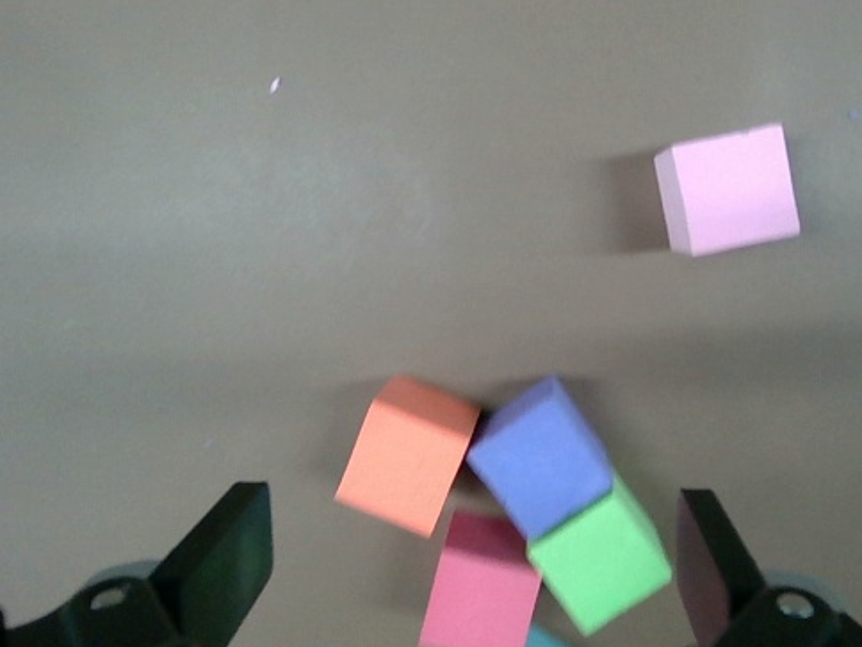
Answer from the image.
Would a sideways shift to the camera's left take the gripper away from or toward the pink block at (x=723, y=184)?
away from
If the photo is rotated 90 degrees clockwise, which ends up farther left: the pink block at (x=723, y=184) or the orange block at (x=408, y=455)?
the orange block
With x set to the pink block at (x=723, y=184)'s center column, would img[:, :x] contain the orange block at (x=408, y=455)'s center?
yes
